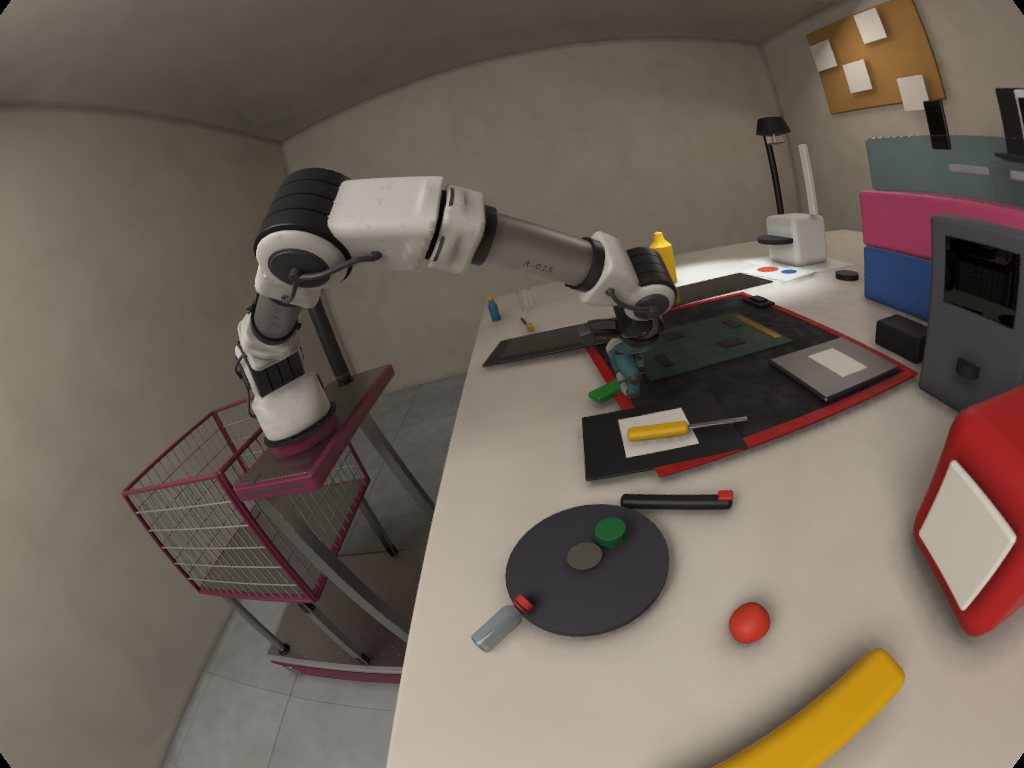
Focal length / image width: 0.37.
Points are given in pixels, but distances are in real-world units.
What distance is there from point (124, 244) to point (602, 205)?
127.38 inches

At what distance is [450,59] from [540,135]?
3.170 ft

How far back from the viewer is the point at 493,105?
247.5cm

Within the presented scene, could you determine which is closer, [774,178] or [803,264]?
[803,264]

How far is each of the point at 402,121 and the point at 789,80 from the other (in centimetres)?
350.7

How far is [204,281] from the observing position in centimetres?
162.3

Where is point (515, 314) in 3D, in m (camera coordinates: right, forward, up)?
(0.015, 1.616, 0.299)

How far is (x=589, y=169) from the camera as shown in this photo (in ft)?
8.859

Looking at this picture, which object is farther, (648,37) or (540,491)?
(648,37)

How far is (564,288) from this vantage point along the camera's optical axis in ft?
6.103

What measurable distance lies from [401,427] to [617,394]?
2.235m

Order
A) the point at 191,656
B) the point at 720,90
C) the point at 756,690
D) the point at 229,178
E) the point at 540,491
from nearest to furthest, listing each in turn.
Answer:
the point at 756,690 → the point at 540,491 → the point at 191,656 → the point at 229,178 → the point at 720,90

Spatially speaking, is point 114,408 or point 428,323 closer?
point 114,408

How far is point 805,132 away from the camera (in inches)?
85.48

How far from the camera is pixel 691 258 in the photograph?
184.3 cm

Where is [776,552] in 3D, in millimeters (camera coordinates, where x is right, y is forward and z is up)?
(295, 324, -188)

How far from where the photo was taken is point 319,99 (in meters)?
2.044

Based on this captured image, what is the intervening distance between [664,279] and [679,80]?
341.5cm

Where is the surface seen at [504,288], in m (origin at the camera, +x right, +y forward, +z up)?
(-0.062, 3.101, 0.795)

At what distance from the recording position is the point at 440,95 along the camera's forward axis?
242.2 centimetres

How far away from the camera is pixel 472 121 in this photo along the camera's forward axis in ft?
8.297

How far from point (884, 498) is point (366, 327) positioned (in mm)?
3469

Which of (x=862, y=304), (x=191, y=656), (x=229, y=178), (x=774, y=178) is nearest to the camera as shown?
(x=862, y=304)
